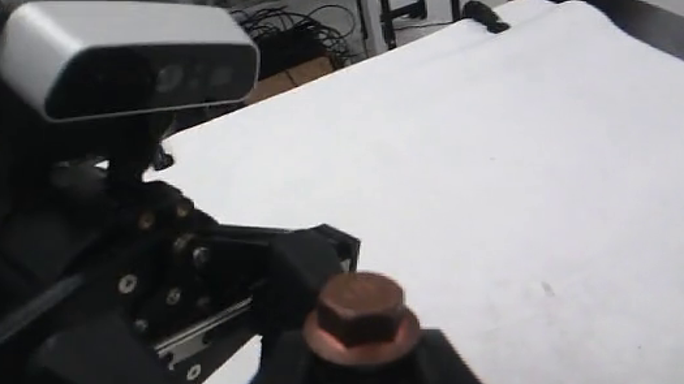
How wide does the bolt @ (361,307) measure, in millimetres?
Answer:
15 millimetres
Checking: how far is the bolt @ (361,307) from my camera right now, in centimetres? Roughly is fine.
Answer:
11 centimetres
